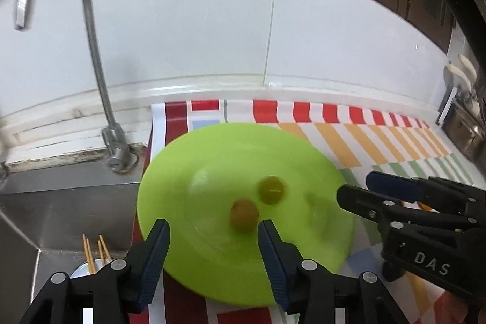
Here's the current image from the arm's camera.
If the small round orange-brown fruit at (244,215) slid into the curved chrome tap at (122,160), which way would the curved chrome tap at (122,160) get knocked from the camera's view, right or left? left
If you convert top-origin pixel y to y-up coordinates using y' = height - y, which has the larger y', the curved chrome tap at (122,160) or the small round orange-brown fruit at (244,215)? the curved chrome tap
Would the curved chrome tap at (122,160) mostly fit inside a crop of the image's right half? no
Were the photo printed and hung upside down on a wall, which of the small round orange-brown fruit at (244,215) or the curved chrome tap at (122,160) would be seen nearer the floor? the curved chrome tap
